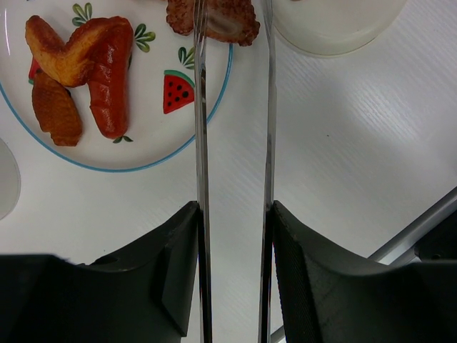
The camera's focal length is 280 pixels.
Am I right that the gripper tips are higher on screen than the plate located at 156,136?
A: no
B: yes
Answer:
A: no
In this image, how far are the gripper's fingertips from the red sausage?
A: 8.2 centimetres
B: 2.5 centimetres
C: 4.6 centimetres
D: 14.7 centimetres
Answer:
D: 14.7 centimetres
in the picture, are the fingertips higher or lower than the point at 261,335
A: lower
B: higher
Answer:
B: higher
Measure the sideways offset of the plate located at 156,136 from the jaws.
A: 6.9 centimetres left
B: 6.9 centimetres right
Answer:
A: 6.9 centimetres left
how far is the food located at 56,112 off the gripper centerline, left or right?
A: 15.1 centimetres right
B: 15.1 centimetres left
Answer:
B: 15.1 centimetres left
